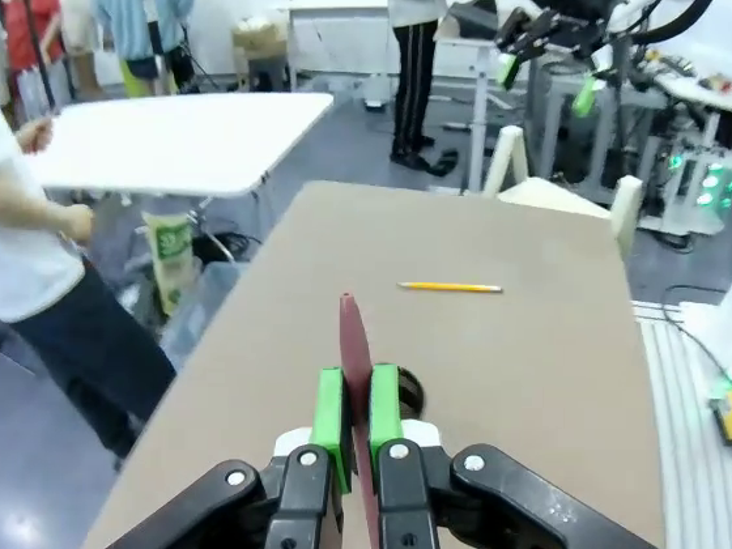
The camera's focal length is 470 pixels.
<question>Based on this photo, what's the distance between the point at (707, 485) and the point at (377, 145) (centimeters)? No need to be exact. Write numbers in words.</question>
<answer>Two hundred eighty-six centimetres.</answer>
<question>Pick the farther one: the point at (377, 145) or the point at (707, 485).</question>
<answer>The point at (377, 145).</answer>
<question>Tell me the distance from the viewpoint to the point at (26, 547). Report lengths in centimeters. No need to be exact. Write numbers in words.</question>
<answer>One hundred fourteen centimetres.</answer>
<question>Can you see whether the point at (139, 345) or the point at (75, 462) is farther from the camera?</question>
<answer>The point at (75, 462).</answer>
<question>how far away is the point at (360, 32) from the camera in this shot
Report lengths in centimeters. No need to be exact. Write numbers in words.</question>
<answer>Three hundred eighty-three centimetres.</answer>
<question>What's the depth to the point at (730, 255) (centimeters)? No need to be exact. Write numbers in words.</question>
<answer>Two hundred eleven centimetres.</answer>
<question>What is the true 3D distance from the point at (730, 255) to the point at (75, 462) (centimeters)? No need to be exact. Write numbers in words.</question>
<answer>Three hundred twenty-eight centimetres.</answer>
